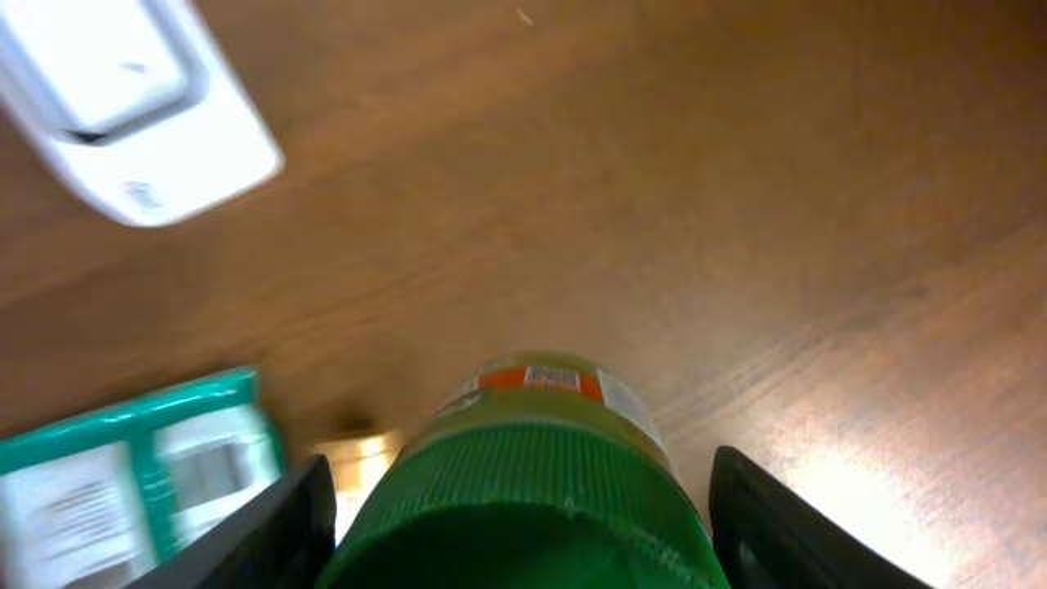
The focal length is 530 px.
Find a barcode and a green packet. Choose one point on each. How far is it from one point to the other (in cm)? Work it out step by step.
Barcode: at (208, 472), depth ≈ 29.0 cm
Green packet: at (125, 476), depth ≈ 28.2 cm
Offset in the image plane ≈ 4.0 cm
Depth offset = 29.0 - 28.2 = 0.8 cm
Straight-line distance = √(offset in the image plane² + depth offset²) = √(4.0² + 0.8²) = 4.1 cm
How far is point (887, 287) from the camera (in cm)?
41.4
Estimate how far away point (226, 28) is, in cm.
34.6
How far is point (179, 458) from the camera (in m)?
0.288
